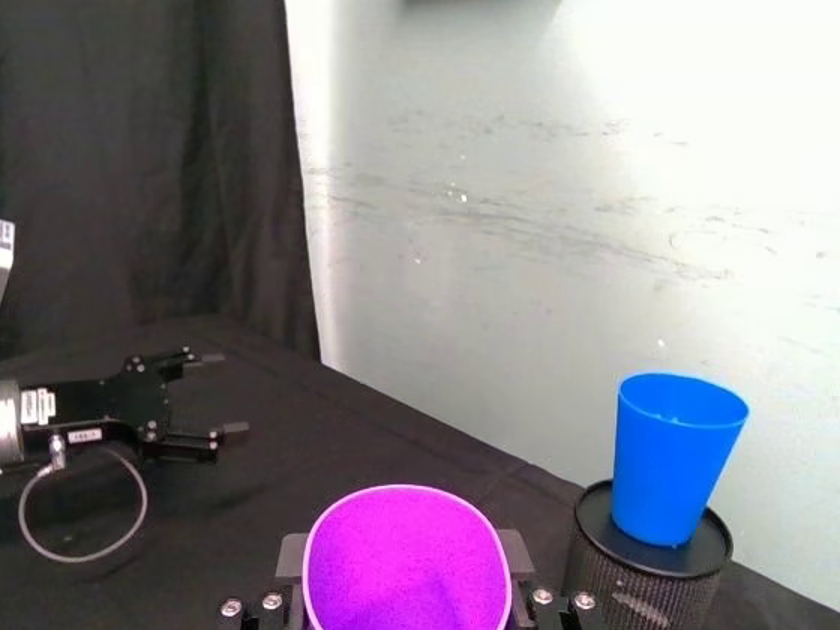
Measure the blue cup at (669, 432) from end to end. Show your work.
True size ≈ 9.5 cm
Opposite edges: (625, 532), (694, 378)
Size in pixels = √((694 - 625)² + (532 - 378)²) = 169 px
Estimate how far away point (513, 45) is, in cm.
75.8
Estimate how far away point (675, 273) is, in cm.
69.5
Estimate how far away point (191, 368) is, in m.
0.481
